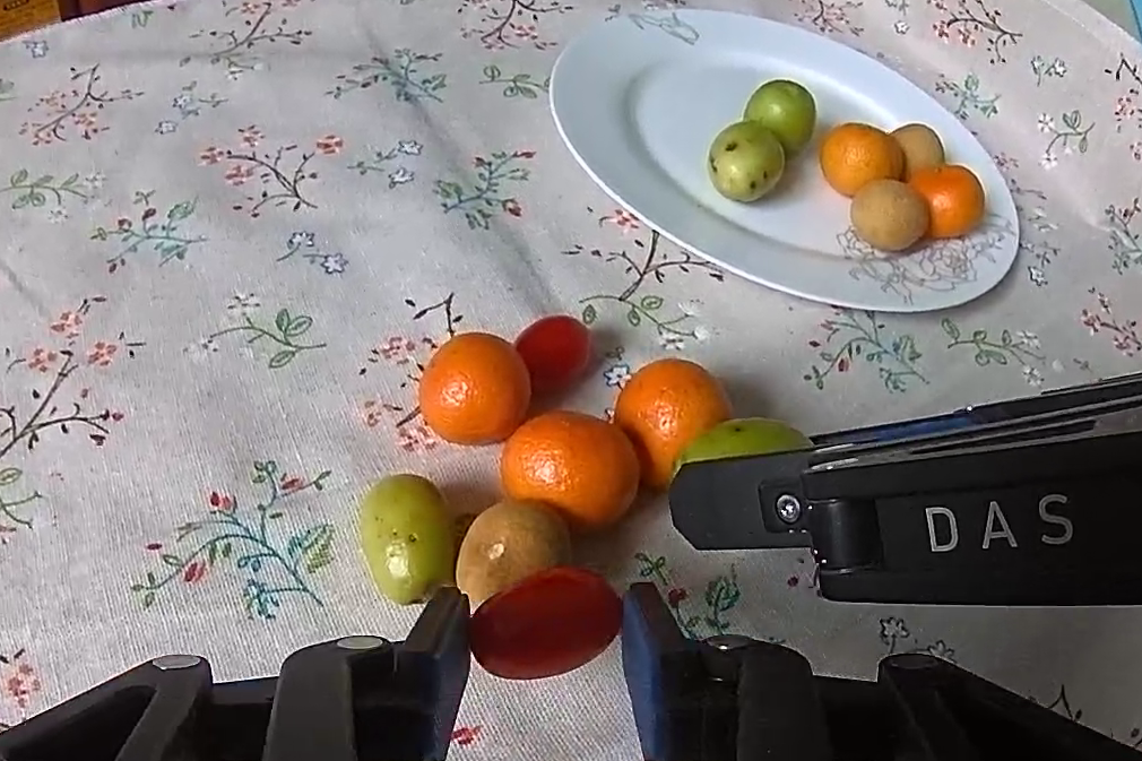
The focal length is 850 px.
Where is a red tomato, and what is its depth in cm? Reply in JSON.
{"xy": [554, 353], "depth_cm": 23.7}
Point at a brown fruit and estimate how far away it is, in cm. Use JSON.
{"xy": [512, 551], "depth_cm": 18.3}
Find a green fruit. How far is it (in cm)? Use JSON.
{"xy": [401, 536], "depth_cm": 18.6}
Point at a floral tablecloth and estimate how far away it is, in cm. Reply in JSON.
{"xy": [100, 302], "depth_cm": 24.1}
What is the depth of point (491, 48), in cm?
36.1
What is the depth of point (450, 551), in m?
0.189
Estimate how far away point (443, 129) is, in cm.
31.7
